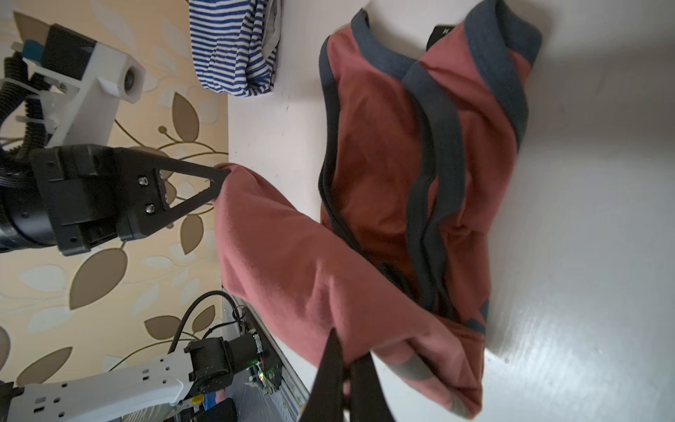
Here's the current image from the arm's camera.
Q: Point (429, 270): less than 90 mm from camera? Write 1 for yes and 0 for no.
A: 0
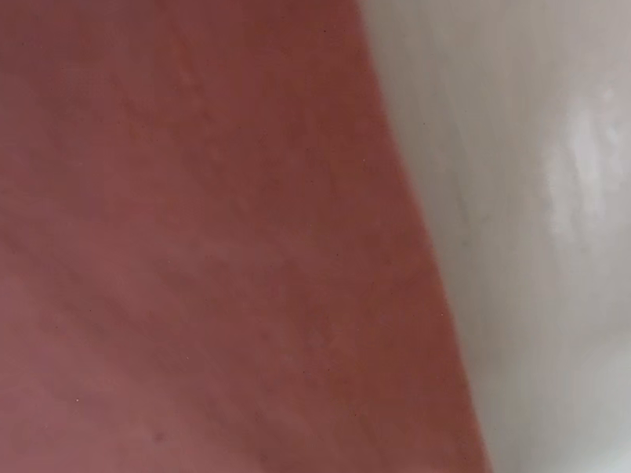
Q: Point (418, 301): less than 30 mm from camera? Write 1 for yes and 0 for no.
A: 0
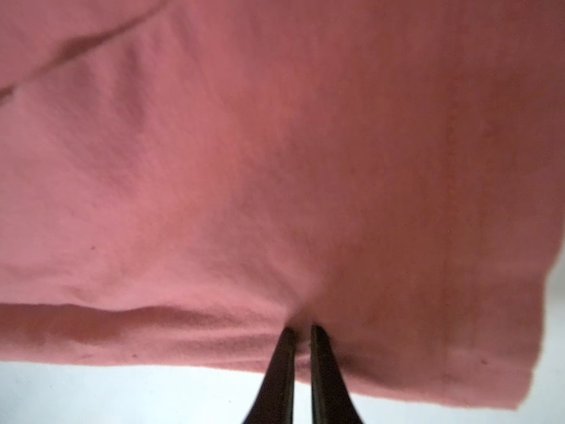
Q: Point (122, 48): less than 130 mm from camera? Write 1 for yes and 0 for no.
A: 1
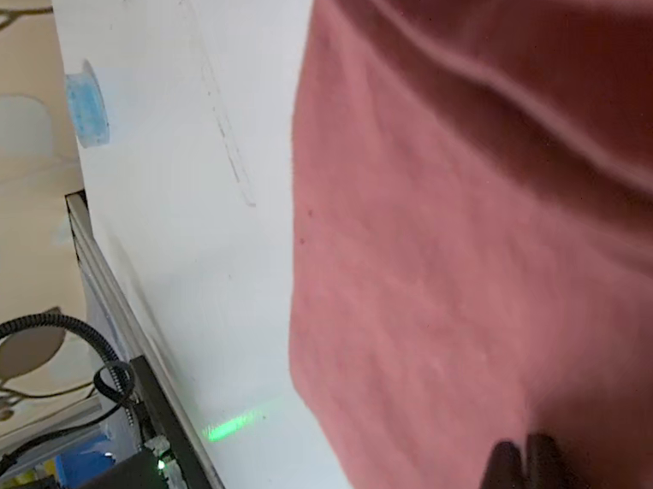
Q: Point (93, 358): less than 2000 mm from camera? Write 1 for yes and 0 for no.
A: 1
